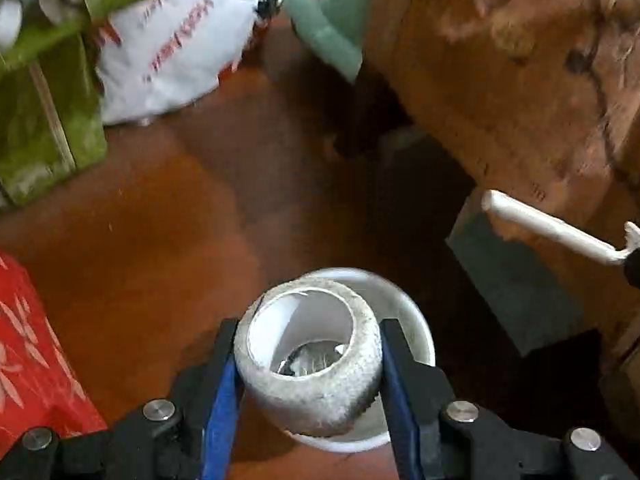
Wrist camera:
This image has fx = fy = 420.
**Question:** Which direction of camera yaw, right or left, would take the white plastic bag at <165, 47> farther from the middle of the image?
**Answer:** right

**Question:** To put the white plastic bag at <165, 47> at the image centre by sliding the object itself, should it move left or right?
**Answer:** right

